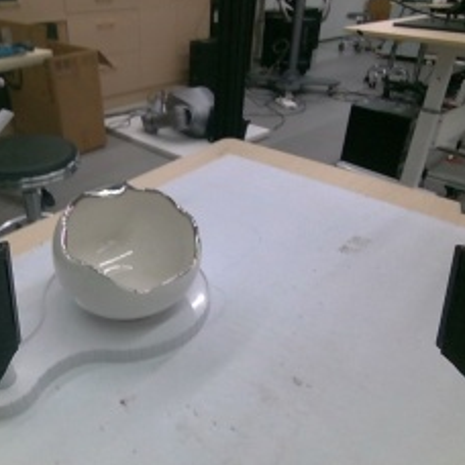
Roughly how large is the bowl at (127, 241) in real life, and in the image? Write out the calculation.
True size ≈ 12.8 cm
Edges: (54, 251), (200, 251)
Size in pixels = 200 - 54 = 146 px
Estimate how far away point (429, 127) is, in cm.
196.8
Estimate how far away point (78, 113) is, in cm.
238.1
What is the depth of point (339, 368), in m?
0.39
